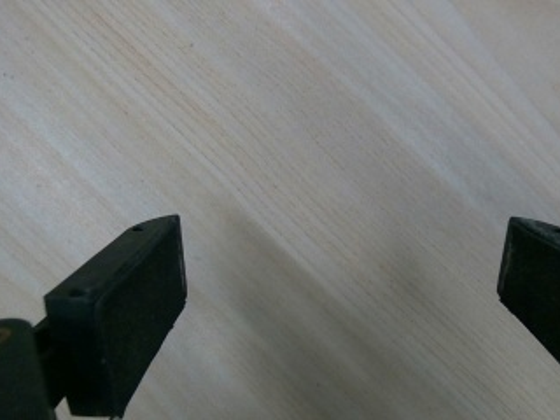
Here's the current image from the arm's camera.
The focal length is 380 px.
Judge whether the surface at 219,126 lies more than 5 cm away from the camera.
Yes.
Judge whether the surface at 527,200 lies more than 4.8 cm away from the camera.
Yes.
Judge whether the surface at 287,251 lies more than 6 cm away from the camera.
Yes.
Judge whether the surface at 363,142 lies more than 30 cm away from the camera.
No.
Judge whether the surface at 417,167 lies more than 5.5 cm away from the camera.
Yes.
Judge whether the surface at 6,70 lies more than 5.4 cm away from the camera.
Yes.
